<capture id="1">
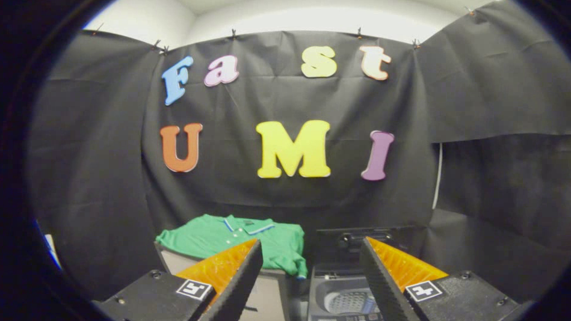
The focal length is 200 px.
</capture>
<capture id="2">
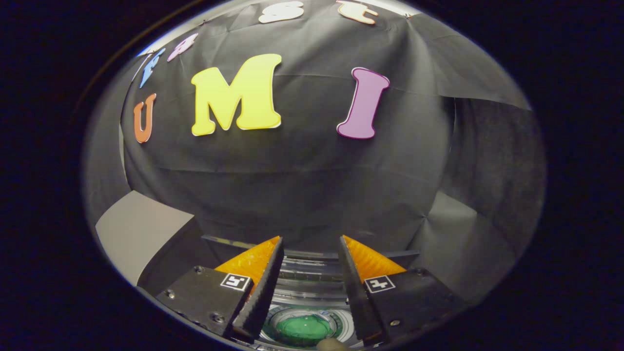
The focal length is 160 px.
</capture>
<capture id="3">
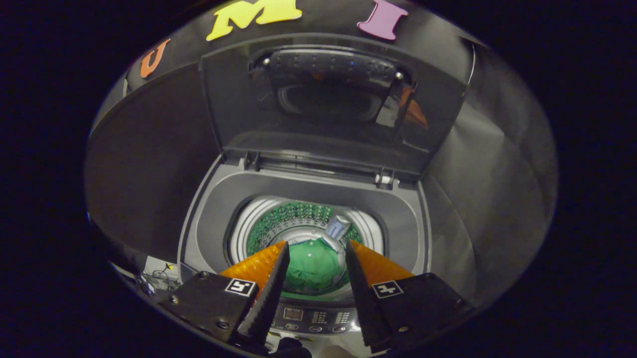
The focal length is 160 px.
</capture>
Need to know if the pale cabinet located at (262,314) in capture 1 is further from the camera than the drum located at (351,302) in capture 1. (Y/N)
N
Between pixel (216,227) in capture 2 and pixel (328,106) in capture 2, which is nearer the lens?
Pixel (328,106) in capture 2 is nearer.
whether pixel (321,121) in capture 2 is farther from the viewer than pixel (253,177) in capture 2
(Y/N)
N
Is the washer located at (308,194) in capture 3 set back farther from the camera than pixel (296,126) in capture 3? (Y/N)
Y
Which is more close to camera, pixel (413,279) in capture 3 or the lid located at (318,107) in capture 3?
Pixel (413,279) in capture 3 is the nearer one.
